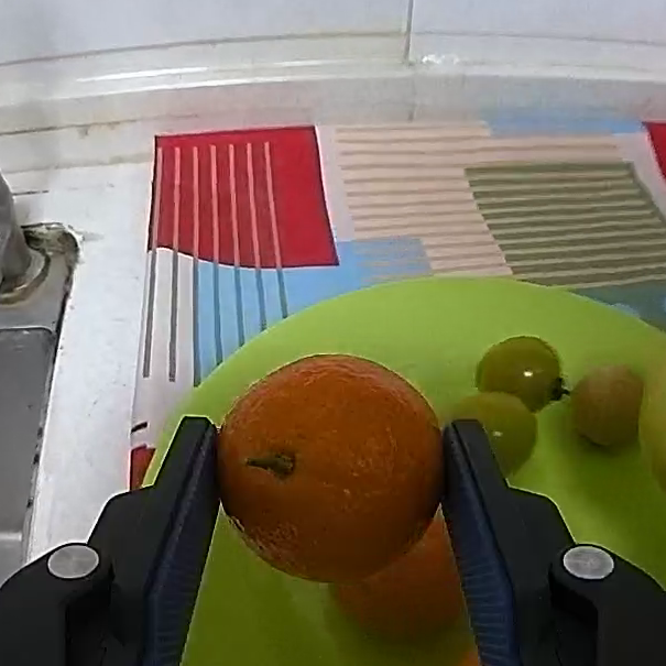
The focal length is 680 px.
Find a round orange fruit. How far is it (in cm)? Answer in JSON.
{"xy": [413, 596], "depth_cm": 15.6}
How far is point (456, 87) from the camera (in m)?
0.376
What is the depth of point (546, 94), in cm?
38.5
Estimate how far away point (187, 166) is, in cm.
34.1
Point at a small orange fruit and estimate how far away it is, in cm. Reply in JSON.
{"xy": [327, 457], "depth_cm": 10.1}
